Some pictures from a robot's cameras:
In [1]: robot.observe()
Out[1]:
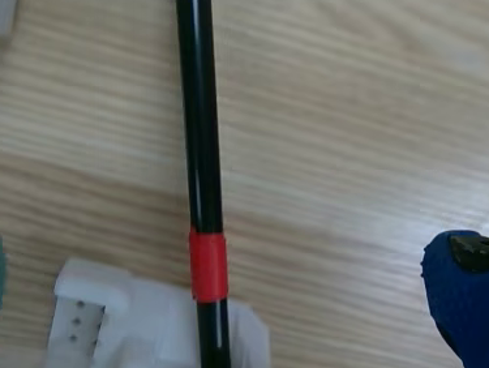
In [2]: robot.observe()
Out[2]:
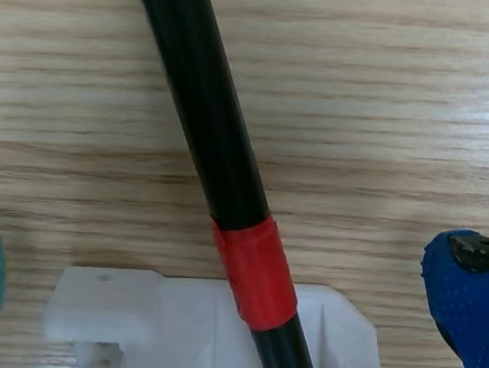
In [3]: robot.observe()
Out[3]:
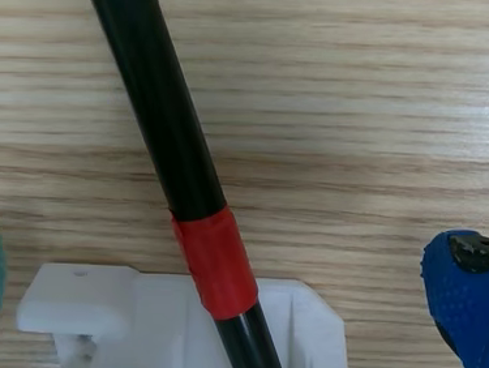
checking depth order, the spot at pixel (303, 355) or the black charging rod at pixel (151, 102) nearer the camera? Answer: The black charging rod at pixel (151, 102)
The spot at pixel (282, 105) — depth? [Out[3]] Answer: About 0.131 m
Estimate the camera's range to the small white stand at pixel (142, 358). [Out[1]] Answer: About 0.180 m
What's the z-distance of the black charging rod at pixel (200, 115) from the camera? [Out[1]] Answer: About 0.179 m
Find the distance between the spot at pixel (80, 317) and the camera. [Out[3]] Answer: About 0.132 m
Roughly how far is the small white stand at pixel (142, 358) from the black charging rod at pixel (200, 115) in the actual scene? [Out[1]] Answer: About 0.088 m
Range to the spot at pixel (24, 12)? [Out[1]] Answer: About 0.187 m
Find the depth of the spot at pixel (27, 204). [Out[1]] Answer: About 0.204 m
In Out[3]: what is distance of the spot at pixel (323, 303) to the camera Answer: About 0.145 m
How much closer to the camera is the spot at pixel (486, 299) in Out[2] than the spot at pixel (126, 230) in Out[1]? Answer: 0.123 m
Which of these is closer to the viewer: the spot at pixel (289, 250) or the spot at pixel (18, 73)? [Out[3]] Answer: The spot at pixel (18, 73)
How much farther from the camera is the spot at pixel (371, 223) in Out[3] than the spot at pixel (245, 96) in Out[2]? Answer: 0.020 m
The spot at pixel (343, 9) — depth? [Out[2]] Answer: About 0.115 m
